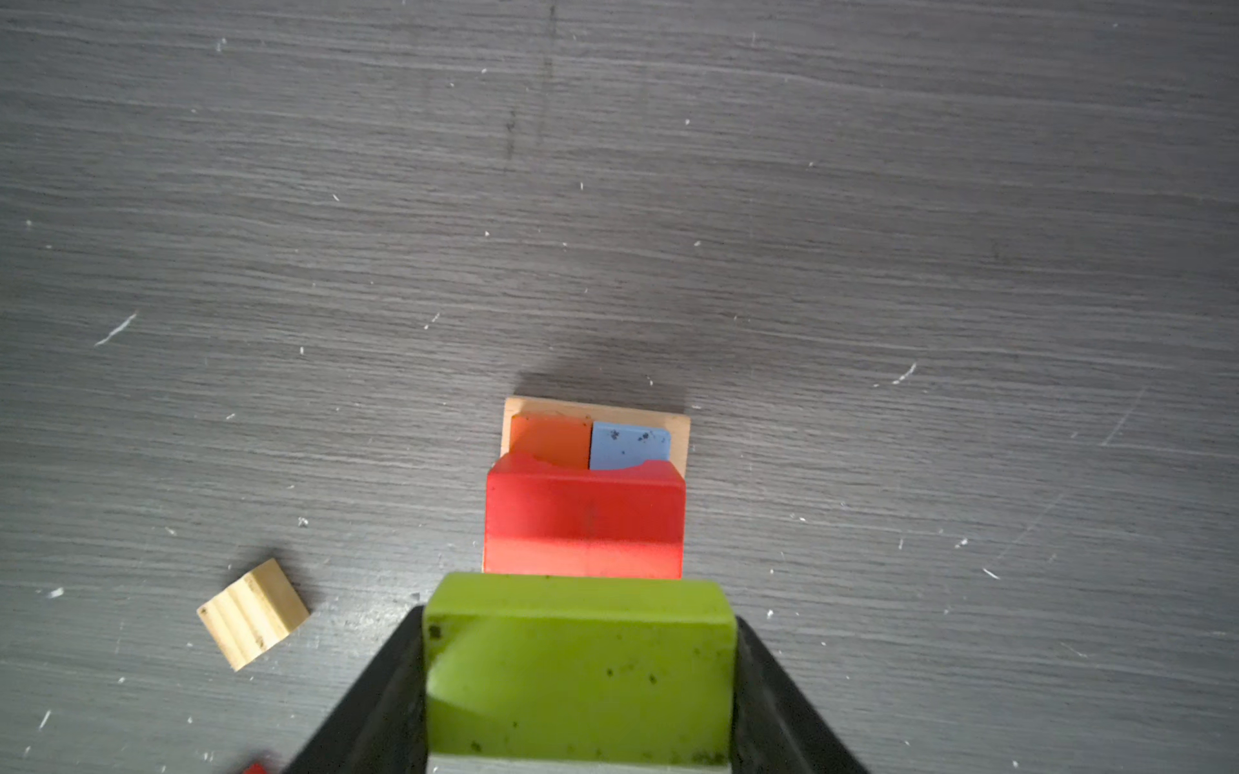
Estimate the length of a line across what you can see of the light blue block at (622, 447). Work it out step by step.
True span ≈ 2.8 cm
Opposite edges: (591, 445), (669, 452)
Apparent span = √((669 − 591)² + (452 − 445)²) = 78 px
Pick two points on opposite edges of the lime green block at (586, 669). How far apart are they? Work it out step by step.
True span ≈ 5.7 cm
Opposite edges: (426, 664), (732, 674)
Apparent span = √((732 − 426)² + (674 − 664)²) = 306 px
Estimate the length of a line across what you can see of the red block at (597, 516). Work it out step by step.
True span ≈ 5.9 cm
Opposite edges: (486, 511), (684, 520)
Apparent span = √((684 − 486)² + (520 − 511)²) = 198 px
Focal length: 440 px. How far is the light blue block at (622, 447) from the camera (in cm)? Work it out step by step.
Depth = focal length × true span ÷ apparent span = 440 × 2.8 ÷ 78 = 15.8 cm
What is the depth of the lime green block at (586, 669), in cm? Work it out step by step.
Depth = focal length × true span ÷ apparent span = 440 × 5.7 ÷ 306 = 8.2 cm
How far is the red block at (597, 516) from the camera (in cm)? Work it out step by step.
Depth = focal length × true span ÷ apparent span = 440 × 5.9 ÷ 198 = 13.1 cm
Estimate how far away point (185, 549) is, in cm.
19.8
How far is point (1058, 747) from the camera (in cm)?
18.6
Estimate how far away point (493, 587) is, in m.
0.087
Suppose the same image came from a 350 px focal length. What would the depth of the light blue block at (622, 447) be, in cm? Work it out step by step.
Depth = focal length × true span ÷ apparent span = 350 × 2.8 ÷ 78 = 12.6 cm
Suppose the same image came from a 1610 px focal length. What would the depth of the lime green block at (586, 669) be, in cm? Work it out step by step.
Depth = focal length × true span ÷ apparent span = 1610 × 5.7 ÷ 306 = 30.0 cm
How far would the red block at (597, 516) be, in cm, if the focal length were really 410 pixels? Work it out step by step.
Depth = focal length × true span ÷ apparent span = 410 × 5.9 ÷ 198 = 12.2 cm
